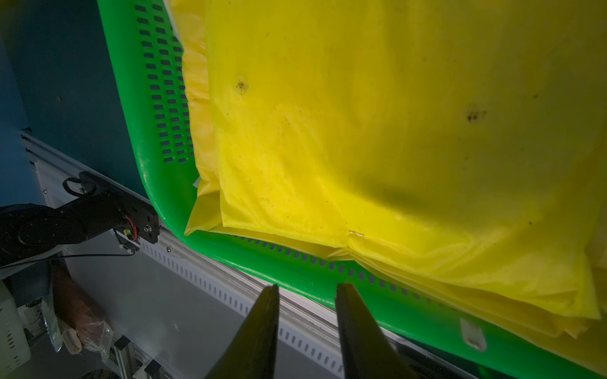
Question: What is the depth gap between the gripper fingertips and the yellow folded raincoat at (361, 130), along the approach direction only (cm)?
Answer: 5.1 cm more.

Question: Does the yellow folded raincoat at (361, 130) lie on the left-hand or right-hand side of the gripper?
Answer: That's right.

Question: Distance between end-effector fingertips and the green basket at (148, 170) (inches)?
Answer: roughly 7.0 in

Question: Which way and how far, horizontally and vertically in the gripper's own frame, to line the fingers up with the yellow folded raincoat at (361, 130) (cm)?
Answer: You'd move 2.6 cm right and 6.1 cm up.

